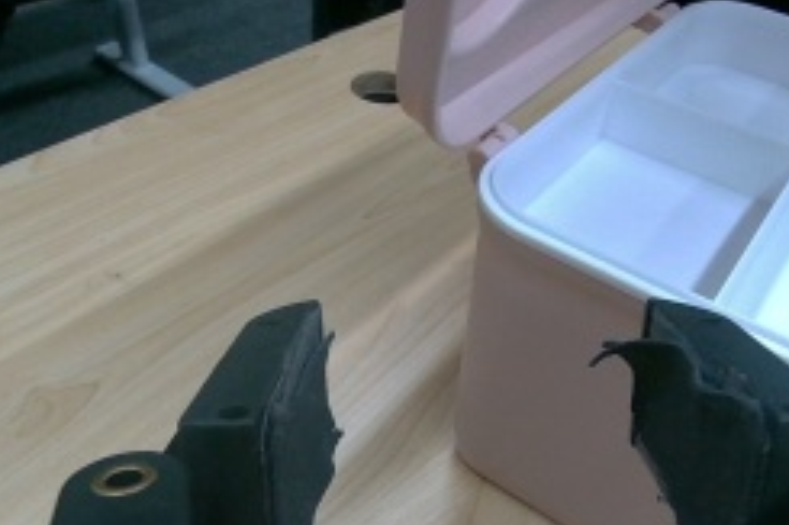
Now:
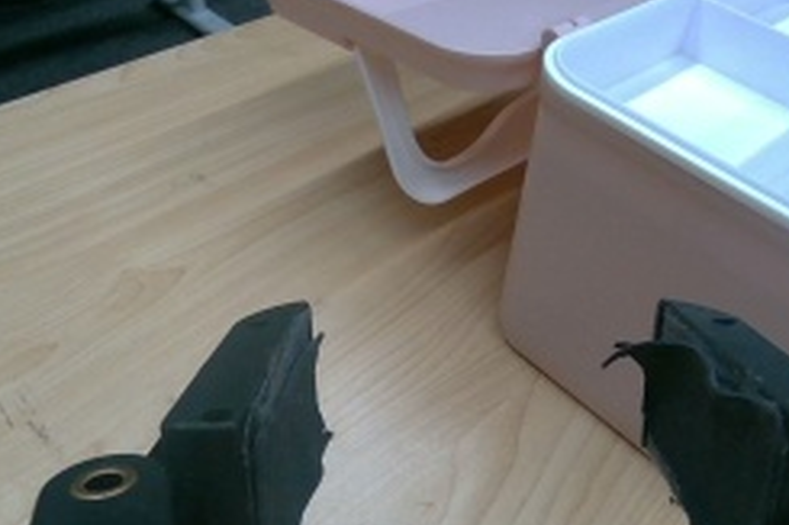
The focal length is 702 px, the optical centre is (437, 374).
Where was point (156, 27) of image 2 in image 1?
[99, 83]
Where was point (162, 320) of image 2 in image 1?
[73, 445]
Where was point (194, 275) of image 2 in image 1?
[109, 389]
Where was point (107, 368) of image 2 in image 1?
[10, 508]
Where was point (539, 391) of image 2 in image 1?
[486, 496]
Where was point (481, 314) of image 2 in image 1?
[422, 411]
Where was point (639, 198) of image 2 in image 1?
[570, 313]
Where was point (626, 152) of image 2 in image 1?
[551, 268]
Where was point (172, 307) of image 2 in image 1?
[84, 429]
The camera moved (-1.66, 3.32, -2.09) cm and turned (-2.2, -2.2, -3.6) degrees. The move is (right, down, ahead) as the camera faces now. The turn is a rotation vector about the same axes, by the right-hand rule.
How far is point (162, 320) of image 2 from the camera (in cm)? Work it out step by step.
In image 1: (73, 445)
Lens distortion: small
With the camera's turn undone = (73, 445) rotated by (2.2, 2.2, 3.6) degrees = (105, 395)
Parallax in y = 395 − 320 = 75 px
Pixels from centre = 395 − 374 = 21 px
Depth = (focal length × move down − pixels from centre × move ahead) / parallax = (702 × 3.32 − 21 × (-2.09)) / 75 = (2330.64 − (-43.89)) / 75 = 2374.53 / 75 = 31.7 cm
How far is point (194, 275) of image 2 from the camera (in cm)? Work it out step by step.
In image 1: (109, 389)
Lens distortion: small
With the camera's turn undone = (109, 389) rotated by (2.2, 2.2, 3.6) degrees = (142, 343)
Parallax in y = 343 − 275 = 68 px
Pixels from centre = 343 − 374 = -31 px
Depth = (focal length × move down − pixels from centre × move ahead) / parallax = (702 × 3.32 − (-31) × (-2.09)) / 68 = (2330.64 − 64.79) / 68 = 2265.85 / 68 = 33.3 cm
